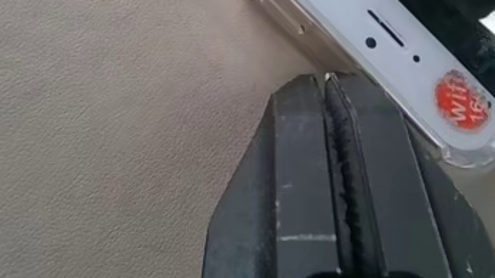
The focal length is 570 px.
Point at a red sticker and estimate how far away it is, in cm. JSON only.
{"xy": [462, 105], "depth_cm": 10.8}
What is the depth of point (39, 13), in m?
0.101
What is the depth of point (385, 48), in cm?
10.7
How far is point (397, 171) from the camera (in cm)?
6.7
